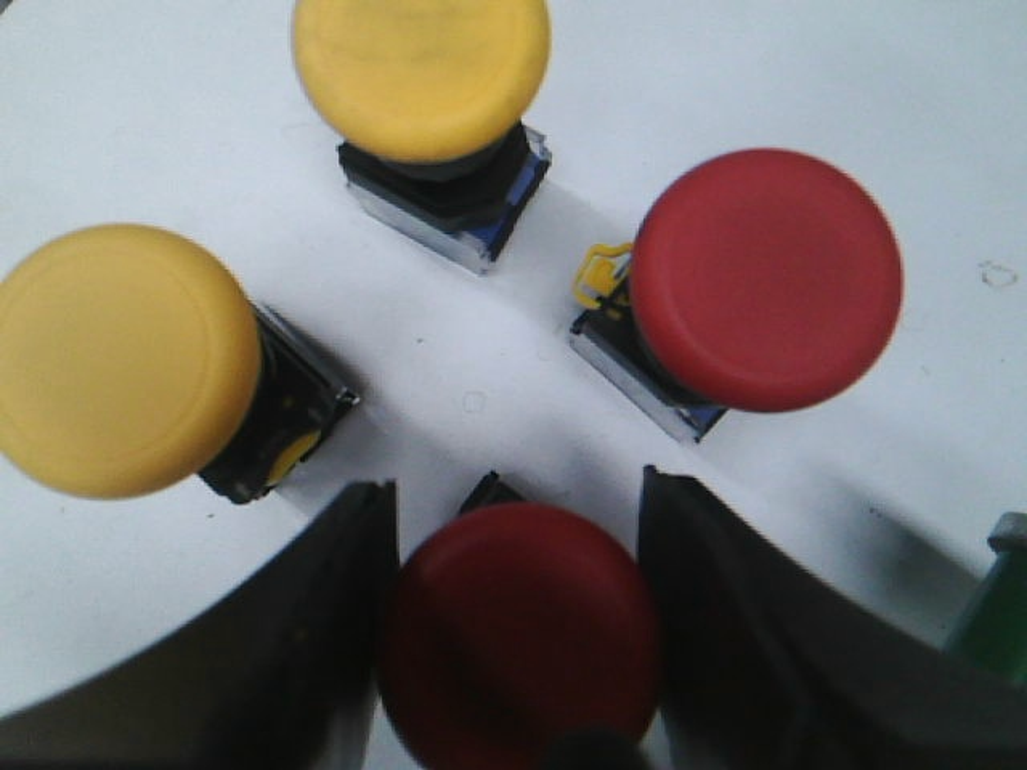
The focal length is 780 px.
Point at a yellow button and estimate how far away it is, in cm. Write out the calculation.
Pixel: (130, 337)
Edge pixels: (130, 225), (130, 494)
Apparent size = 494 - 225 = 269 px
Physical size ≈ 3.8 cm
Distance = focal length * physical size / apparent size = 780 * 3.8 / 269 = 11.0 cm
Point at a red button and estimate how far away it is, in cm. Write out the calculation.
Pixel: (767, 268)
Edge pixels: (631, 279), (901, 279)
Apparent size = 901 - 631 = 270 px
Physical size ≈ 3.8 cm
Distance = focal length * physical size / apparent size = 780 * 3.8 / 270 = 11.0 cm
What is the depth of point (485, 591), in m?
0.104
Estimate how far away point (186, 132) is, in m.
0.191
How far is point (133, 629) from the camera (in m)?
0.175
